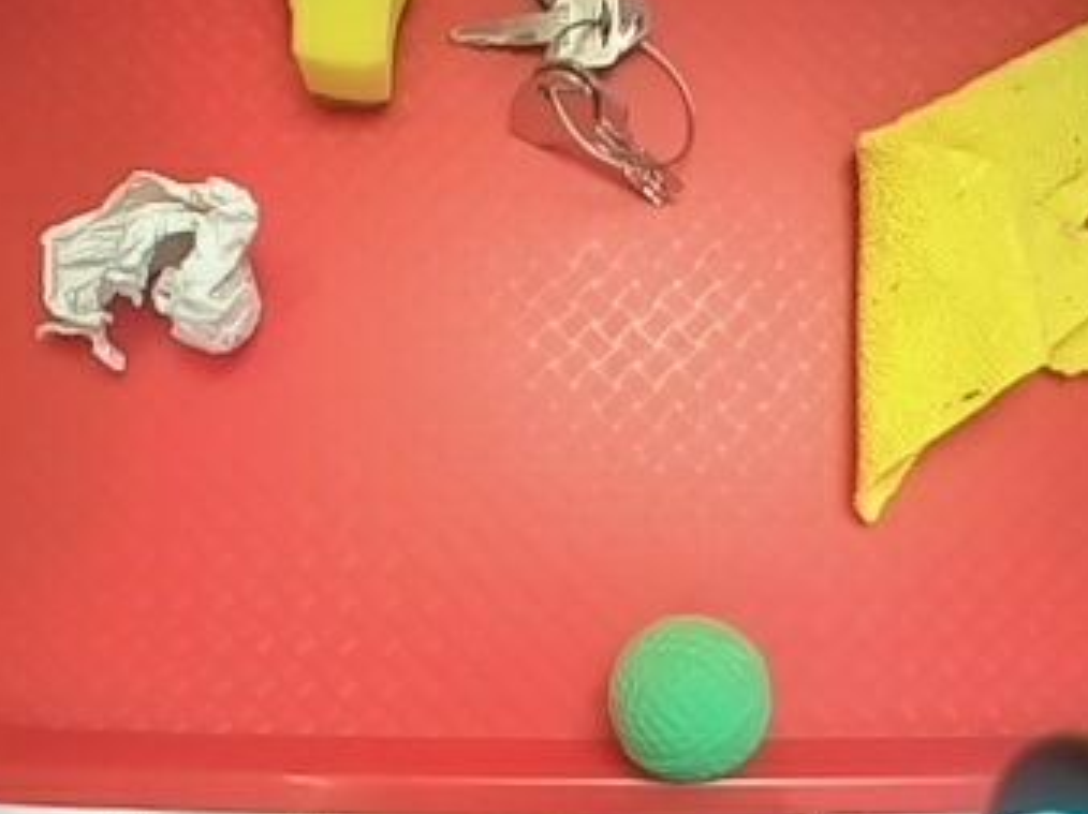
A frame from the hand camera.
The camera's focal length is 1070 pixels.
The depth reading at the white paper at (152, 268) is 28.8 centimeters.
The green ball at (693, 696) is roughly 4.0 centimeters across.
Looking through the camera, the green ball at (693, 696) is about 26.1 centimeters away.
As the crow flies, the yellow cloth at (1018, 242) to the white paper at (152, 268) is 23.5 centimeters.
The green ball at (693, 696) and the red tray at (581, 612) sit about 4.4 centimeters from each other.
